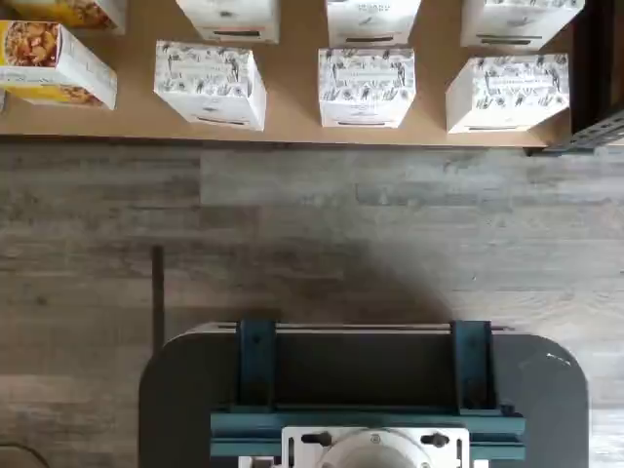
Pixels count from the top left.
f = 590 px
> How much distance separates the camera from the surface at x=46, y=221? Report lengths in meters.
about 1.006 meters
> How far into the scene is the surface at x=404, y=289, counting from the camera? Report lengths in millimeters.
about 991 millimeters
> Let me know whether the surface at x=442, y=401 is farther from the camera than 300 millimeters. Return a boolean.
true
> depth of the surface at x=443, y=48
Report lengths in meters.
about 0.914 meters
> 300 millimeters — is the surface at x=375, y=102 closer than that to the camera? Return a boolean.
false
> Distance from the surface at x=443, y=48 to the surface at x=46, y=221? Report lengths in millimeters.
about 713 millimeters
